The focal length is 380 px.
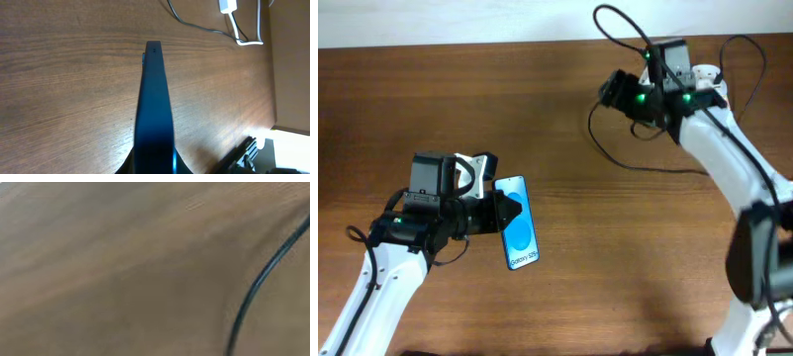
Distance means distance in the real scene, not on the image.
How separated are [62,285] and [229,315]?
183 millimetres

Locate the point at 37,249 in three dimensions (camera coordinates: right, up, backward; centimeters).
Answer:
(-11.9, 1.8, -40.8)

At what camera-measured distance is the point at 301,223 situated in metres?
0.238

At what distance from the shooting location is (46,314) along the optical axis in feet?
1.252

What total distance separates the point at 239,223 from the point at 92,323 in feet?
0.521

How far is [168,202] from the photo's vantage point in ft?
1.014

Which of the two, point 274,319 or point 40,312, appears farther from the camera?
point 40,312

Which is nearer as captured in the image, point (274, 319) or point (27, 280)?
point (274, 319)

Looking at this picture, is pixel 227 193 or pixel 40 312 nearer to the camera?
pixel 227 193

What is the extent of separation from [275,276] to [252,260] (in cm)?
2.1

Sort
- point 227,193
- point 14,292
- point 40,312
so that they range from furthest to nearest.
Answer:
point 14,292 > point 40,312 > point 227,193

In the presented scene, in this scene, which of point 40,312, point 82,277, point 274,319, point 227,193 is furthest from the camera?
point 40,312

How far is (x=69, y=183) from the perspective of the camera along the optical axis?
0.393 metres

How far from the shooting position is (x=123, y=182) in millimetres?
346

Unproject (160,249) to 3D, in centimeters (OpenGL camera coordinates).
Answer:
(0.5, 1.5, -30.6)

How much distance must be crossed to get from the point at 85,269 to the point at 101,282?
2.5 cm

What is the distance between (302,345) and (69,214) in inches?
10.14

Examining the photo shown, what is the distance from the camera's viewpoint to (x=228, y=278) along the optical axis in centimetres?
26.4

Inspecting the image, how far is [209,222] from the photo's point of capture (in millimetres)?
282

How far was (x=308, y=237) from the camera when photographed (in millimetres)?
233

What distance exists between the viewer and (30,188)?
433 mm

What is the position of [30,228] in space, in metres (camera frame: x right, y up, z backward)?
(-0.129, 0.041, -0.421)

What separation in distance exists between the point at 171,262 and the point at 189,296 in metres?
0.033
